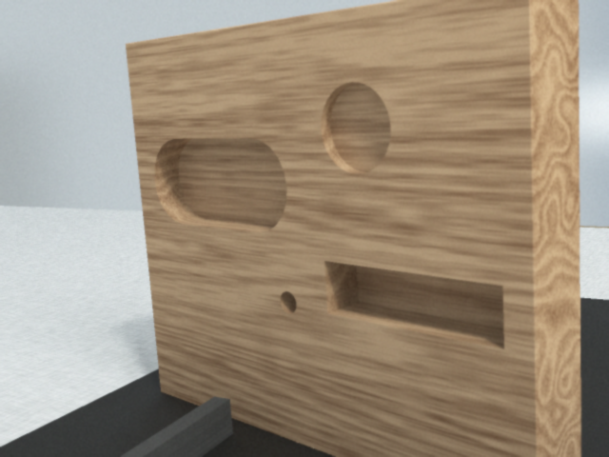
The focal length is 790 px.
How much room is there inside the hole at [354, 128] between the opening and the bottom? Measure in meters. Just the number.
0.006
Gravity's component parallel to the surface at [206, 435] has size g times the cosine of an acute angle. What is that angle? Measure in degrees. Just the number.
0
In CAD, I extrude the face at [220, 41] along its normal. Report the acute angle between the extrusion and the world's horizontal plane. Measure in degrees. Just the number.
0
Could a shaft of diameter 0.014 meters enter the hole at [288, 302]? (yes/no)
no
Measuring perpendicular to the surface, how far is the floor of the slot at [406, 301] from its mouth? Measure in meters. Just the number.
0.020
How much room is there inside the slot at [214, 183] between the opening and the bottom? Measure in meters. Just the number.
0.015
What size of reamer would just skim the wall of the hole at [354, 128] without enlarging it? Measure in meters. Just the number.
0.034
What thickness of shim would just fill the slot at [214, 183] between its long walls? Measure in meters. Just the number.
0.041
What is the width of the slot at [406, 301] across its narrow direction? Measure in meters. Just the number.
0.022
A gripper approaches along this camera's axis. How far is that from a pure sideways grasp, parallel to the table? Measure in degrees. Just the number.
10
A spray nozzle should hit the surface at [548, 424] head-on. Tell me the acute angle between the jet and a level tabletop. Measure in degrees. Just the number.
0
